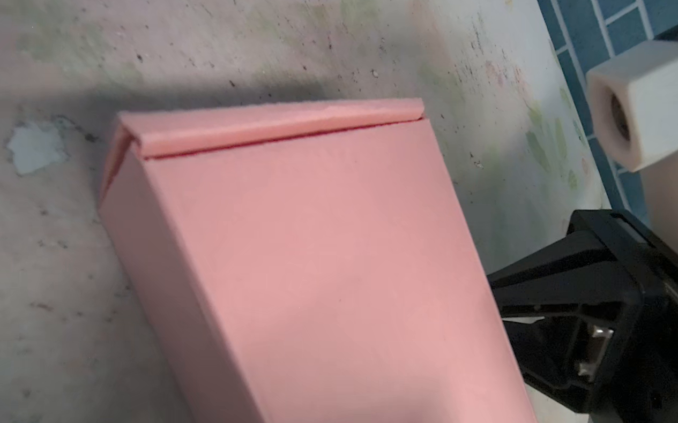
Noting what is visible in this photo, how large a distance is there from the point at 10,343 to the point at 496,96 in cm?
32.5

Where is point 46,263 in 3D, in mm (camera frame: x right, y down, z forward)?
(-70, 12, 94)

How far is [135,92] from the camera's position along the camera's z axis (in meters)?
0.121

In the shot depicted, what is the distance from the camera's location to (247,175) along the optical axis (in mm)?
87

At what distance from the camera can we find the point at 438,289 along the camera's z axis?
0.118m

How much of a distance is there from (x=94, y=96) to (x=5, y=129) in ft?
0.072

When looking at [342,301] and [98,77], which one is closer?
[342,301]

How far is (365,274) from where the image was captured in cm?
10.0

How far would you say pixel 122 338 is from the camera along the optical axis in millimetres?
97

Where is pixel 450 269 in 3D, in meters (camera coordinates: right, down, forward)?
(0.040, 0.020, 0.125)

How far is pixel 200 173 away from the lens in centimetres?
8.0

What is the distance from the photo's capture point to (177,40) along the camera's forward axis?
135 millimetres

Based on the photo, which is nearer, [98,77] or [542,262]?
[98,77]

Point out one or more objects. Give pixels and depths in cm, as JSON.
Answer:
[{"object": "box", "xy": [319, 274], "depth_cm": 9.0}]

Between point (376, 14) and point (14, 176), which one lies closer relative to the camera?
point (14, 176)

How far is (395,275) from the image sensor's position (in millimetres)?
107

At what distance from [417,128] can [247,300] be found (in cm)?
9.0

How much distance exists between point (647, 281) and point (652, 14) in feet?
1.661
